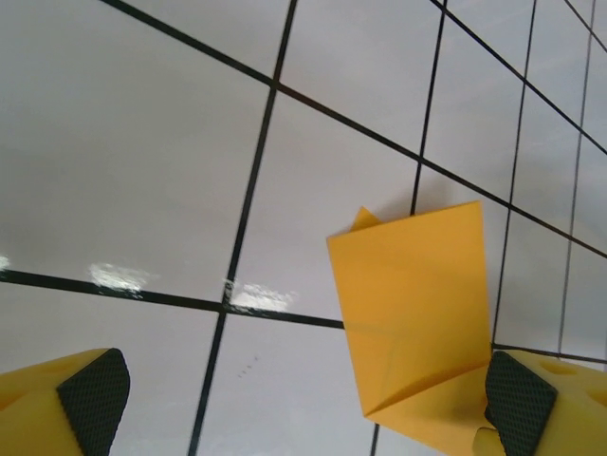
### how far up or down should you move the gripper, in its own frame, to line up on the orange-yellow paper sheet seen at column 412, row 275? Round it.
Shift 5 centimetres down.

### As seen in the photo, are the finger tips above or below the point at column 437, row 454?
The finger tips appear above the point at column 437, row 454 in the photo.

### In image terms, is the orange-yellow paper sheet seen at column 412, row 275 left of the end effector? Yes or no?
No.

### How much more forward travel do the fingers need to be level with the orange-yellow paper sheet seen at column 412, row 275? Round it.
About 11 centimetres, forward only.

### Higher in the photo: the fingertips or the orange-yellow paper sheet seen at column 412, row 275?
In the photo, the orange-yellow paper sheet seen at column 412, row 275 appears higher than the fingertips.

